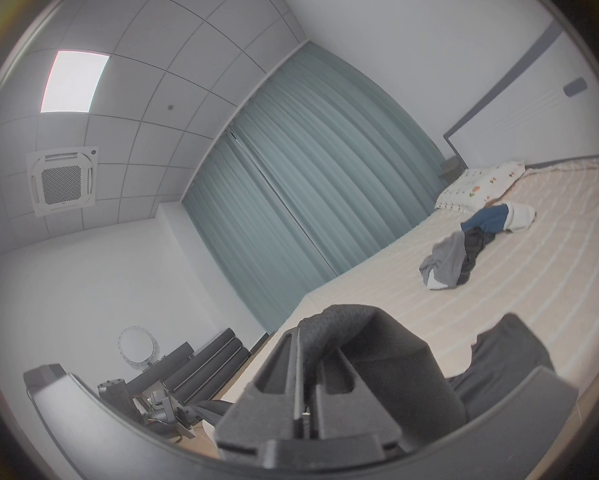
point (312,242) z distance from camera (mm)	1971
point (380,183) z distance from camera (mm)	1573
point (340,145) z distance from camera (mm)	1637
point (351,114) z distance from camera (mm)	1516
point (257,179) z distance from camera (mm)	2085
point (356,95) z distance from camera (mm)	1439
